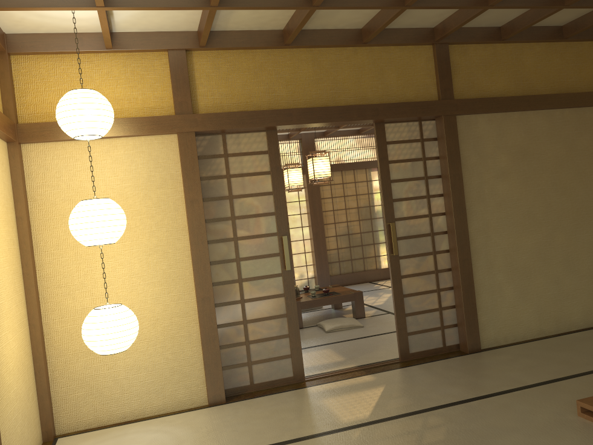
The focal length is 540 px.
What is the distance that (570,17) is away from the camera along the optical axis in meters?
5.08

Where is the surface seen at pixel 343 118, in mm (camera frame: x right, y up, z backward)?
(406, 905, -4681)

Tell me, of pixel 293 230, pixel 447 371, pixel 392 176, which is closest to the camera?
pixel 447 371

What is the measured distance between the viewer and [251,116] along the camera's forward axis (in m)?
4.46

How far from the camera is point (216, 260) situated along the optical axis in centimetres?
457

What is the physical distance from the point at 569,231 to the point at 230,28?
382 centimetres

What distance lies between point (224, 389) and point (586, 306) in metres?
3.71

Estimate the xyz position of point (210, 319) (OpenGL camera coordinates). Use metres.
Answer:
(-0.70, -0.79, -4.36)

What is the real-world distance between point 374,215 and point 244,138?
632 centimetres

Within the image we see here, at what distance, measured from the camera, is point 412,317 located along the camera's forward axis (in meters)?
5.05

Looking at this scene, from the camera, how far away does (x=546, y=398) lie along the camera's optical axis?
3.70m

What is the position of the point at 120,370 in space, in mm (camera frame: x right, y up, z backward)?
(-1384, -1167, -4218)

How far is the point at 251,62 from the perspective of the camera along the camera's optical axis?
14.9 feet

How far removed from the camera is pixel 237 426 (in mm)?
3827

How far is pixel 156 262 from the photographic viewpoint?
4.31 metres

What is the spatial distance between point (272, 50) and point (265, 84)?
308 millimetres

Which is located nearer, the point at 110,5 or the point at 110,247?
the point at 110,5

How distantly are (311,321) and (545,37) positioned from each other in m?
4.36

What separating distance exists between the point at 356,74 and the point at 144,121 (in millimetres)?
1902

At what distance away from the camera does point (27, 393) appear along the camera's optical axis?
3697 millimetres

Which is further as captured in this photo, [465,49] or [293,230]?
[293,230]

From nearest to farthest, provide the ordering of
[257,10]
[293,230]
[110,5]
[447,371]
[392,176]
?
[110,5], [257,10], [447,371], [392,176], [293,230]

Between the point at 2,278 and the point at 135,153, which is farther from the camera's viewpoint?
the point at 135,153
